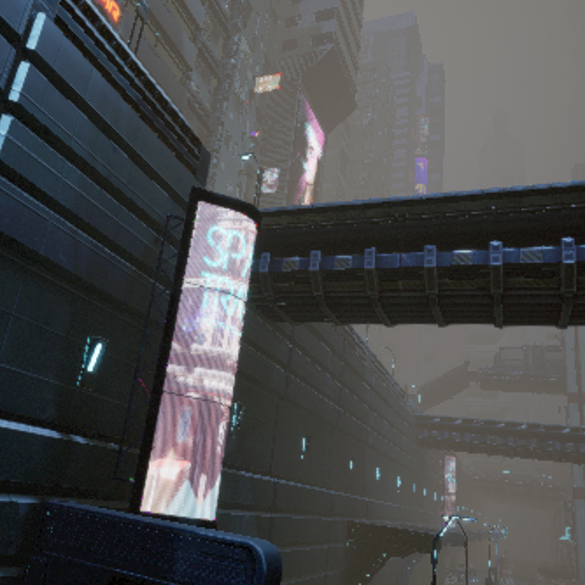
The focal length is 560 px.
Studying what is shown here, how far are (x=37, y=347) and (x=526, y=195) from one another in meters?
10.1

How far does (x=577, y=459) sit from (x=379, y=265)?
1229 inches

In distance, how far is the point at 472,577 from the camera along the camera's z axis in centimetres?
5184

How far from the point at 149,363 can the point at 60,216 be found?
143 inches

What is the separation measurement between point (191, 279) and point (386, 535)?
15.9 m

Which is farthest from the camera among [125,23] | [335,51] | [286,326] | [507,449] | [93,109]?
[335,51]

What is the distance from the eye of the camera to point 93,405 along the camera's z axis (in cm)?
943

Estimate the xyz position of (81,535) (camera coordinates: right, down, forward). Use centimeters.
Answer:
(-297, 338, 765)

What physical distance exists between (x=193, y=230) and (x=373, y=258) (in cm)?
423

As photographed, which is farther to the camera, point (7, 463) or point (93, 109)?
point (93, 109)

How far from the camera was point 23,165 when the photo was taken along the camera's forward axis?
304 inches

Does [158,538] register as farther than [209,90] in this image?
No

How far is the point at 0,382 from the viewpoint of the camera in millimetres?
7592

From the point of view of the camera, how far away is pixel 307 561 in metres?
19.0

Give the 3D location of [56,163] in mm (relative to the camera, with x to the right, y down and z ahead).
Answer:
(-3689, -2015, 8355)

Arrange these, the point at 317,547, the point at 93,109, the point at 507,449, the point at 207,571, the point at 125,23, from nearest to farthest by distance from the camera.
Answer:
the point at 207,571
the point at 93,109
the point at 317,547
the point at 125,23
the point at 507,449

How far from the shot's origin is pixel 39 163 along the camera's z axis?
26.3 feet

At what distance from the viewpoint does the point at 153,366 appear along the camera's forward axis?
11.1 m

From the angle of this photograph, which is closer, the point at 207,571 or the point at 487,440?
the point at 207,571

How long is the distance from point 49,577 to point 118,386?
3.36 metres

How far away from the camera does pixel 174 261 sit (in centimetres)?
1152

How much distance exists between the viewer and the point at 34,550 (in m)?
7.76

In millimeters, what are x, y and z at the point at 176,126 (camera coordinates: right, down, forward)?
(-2697, -3797, 12505)
